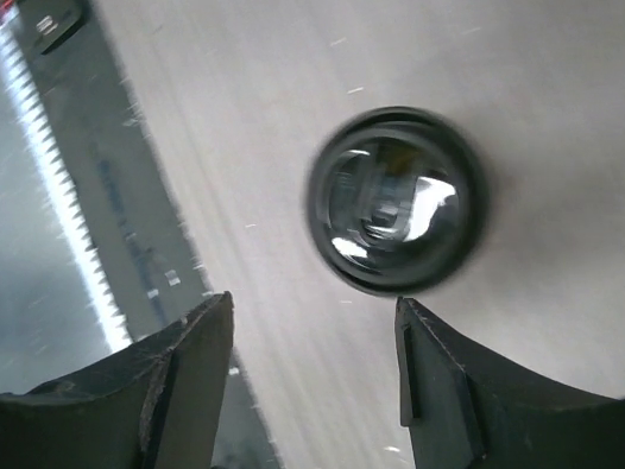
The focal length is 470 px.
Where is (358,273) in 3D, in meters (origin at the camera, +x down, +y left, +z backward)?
(0.018, -0.021, -0.214)

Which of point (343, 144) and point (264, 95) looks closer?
point (343, 144)

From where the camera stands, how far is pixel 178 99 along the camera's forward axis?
37.1 centimetres

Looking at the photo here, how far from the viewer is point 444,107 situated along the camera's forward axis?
28.7 cm

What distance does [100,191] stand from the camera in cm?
41.5

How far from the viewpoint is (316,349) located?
1.123ft

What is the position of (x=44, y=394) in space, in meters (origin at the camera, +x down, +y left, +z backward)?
(0.023, 0.039, -0.067)

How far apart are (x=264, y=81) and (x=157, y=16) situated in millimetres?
112

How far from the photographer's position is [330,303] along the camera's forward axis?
0.334m

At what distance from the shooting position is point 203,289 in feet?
1.247

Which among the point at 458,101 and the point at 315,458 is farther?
the point at 315,458

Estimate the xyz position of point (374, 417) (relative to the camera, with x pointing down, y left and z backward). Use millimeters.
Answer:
(131, -45, -328)

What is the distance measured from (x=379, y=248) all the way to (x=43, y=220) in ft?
1.239

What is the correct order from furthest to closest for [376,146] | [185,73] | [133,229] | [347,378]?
[133,229] → [185,73] → [347,378] → [376,146]

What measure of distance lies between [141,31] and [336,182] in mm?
263

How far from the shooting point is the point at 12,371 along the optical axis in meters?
0.497

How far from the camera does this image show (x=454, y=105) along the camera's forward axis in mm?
285

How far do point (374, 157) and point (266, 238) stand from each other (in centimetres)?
16.3

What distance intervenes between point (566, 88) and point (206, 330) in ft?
0.805

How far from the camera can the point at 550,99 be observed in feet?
0.862

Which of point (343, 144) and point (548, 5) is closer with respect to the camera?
point (343, 144)

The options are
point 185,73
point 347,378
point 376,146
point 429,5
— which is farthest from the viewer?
point 185,73

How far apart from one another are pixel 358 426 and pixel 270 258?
140mm
